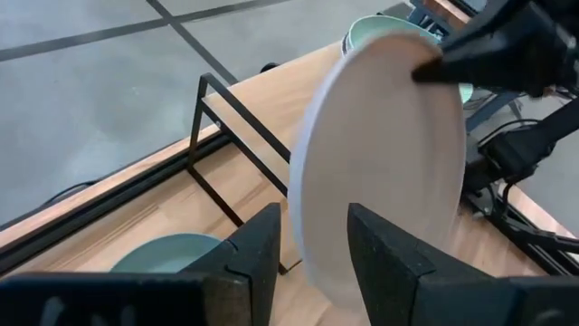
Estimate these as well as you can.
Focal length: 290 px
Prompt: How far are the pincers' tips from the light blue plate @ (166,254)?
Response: roughly 0.302 m

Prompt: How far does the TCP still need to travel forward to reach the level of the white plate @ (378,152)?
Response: roughly 0.101 m

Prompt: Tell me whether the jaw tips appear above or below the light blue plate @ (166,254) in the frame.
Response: above

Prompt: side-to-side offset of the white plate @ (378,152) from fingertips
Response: right: 0.051 m

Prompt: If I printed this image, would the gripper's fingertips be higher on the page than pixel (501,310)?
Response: yes

